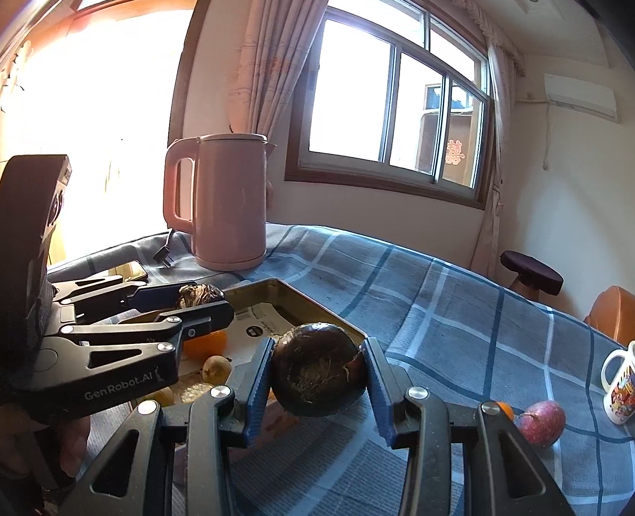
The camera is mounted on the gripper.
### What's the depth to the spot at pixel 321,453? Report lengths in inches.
about 5.6 in

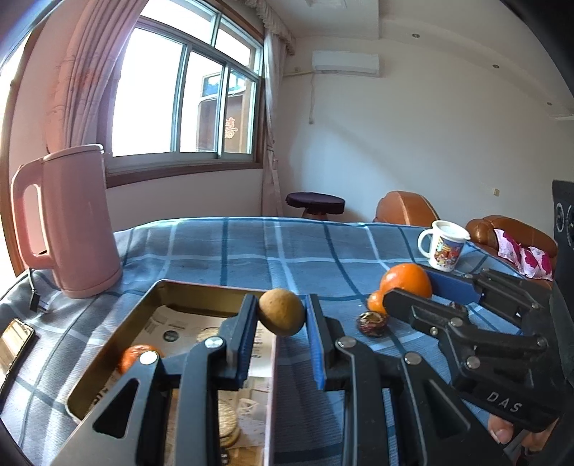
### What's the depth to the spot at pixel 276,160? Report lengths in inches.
about 93.2 in

